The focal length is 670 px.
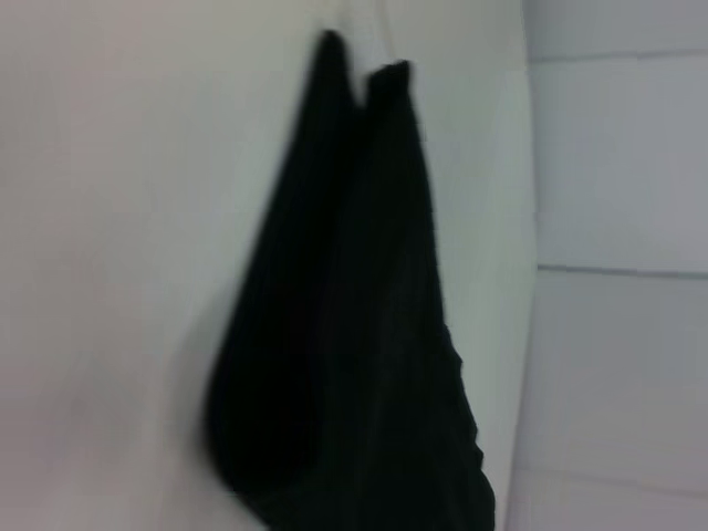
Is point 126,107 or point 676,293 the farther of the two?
point 676,293

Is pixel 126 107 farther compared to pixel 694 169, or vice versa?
pixel 694 169

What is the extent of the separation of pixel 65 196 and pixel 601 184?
111.1 cm

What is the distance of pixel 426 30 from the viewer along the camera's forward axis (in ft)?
1.440

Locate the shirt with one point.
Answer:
(354,366)

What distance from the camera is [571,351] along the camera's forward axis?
116.1 cm

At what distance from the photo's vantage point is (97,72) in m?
0.156

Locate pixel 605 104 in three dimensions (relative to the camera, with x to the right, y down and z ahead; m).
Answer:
(0.401, -0.256, 1.051)

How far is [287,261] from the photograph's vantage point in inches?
9.65

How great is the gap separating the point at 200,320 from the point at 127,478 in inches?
1.92

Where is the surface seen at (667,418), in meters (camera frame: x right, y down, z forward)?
(0.494, 0.229, 1.046)

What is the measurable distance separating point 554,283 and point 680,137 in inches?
13.15

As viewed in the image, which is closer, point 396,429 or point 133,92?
point 133,92

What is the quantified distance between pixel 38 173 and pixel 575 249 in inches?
47.10

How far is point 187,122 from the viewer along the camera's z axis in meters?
0.191

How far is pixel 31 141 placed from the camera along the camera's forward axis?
0.138 m

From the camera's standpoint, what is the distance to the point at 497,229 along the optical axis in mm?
770

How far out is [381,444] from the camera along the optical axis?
14.30 inches
